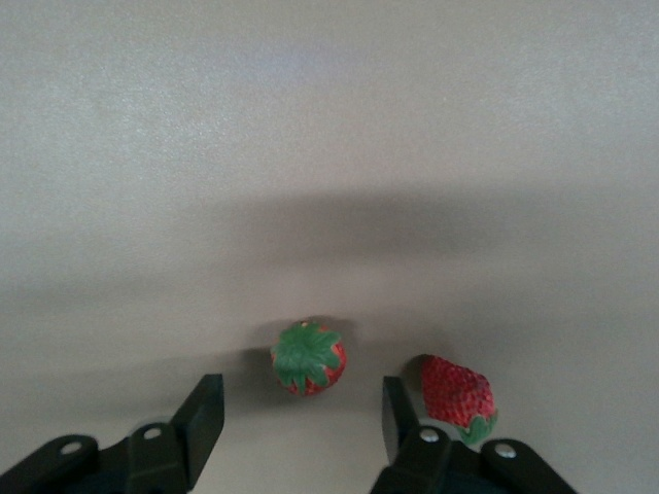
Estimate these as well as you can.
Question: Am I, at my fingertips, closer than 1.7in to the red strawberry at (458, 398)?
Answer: No.

